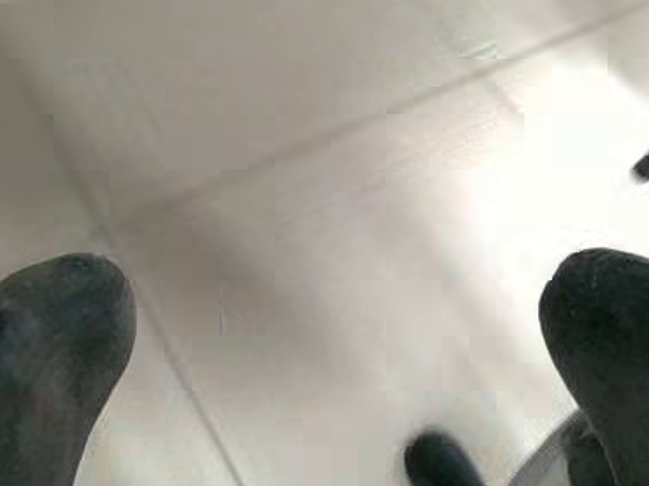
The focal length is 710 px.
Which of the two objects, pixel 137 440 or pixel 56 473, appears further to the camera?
pixel 137 440

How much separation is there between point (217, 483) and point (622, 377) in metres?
0.634

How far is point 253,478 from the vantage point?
0.676 metres

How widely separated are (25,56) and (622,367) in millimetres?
914

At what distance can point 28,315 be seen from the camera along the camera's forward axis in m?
0.074

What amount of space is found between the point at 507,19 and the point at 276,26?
13.82 inches

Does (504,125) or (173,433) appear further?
(504,125)

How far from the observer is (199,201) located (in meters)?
0.829

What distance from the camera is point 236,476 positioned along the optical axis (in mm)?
673

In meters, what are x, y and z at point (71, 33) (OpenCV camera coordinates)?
(-0.327, -0.271, 0.886)

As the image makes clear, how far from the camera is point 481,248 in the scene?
87.2 cm

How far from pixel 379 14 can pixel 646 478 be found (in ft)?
3.212

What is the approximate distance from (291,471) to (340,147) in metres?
0.400

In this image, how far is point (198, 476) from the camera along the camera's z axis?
66.4cm

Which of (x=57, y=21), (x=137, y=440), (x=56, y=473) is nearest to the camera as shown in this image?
(x=56, y=473)

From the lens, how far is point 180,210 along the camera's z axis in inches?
32.27

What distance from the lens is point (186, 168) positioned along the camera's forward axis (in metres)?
0.830

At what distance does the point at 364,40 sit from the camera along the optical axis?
96.4 cm

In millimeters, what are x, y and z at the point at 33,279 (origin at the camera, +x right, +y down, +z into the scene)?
(-35, 4, 82)

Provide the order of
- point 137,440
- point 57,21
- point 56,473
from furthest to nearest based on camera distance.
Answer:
point 57,21
point 137,440
point 56,473

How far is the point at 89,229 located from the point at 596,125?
69.3 cm

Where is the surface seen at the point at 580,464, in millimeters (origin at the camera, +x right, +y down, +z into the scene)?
(151, 131, 422)

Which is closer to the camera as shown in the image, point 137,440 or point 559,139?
point 137,440
